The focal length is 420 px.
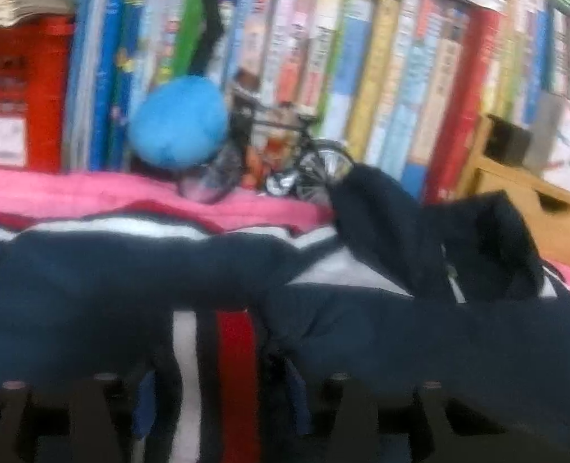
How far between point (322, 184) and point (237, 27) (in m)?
0.152

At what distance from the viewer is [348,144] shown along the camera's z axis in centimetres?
39.5

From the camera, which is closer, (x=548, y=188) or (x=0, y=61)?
(x=0, y=61)

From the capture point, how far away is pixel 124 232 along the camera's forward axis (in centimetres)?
23.9

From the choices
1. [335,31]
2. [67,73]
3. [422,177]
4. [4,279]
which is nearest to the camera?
[4,279]

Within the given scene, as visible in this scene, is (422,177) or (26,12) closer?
(26,12)

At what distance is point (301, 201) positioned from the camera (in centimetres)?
35.0

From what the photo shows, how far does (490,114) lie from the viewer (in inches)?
14.89

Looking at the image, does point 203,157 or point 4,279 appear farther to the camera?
point 203,157

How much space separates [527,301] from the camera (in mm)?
270

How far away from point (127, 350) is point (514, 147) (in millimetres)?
392

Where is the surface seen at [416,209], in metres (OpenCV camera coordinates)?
(0.098, -0.017, 0.301)

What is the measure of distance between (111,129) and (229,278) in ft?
0.592

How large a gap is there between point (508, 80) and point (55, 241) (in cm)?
46.1

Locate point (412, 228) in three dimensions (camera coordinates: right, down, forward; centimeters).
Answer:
(9.2, -0.3, 29.2)

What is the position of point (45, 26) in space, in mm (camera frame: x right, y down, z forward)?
(-169, -156, 244)

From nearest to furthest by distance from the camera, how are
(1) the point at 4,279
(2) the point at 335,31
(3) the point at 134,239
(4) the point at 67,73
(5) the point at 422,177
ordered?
(1) the point at 4,279, (3) the point at 134,239, (4) the point at 67,73, (2) the point at 335,31, (5) the point at 422,177

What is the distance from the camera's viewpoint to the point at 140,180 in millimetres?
329

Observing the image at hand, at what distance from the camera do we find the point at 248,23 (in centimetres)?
31.7

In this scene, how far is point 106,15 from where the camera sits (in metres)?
0.270

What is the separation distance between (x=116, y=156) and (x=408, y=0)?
29.6cm

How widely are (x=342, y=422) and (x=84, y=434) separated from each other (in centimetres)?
5.2

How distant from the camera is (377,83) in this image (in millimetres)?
371
